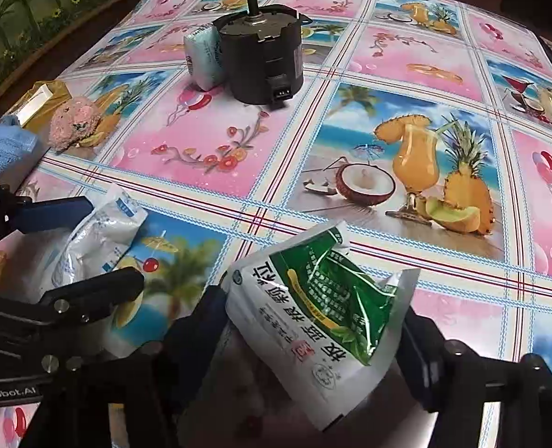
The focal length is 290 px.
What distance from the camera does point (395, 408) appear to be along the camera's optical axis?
0.307 feet

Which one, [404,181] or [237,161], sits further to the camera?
[237,161]

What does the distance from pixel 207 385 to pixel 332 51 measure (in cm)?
27.6

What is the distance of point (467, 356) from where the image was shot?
0.210 feet

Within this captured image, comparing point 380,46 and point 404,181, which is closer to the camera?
point 404,181

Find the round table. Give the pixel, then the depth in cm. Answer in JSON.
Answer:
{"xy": [448, 94], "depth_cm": 18.9}

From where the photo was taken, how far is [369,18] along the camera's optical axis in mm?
281

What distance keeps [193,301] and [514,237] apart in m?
0.174

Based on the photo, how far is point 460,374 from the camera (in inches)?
2.27

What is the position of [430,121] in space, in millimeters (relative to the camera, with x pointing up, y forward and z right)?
(72, 173, 108)

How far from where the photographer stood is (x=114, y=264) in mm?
146

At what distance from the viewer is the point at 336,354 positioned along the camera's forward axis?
0.082 m

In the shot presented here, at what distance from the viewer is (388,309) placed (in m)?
0.089

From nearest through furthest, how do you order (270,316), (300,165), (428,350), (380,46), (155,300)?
(428,350)
(270,316)
(155,300)
(300,165)
(380,46)

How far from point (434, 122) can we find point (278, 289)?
6.40 inches

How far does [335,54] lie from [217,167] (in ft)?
0.532

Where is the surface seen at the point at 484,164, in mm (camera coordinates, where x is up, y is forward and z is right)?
(38, 149, 134)

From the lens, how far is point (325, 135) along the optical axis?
0.175m
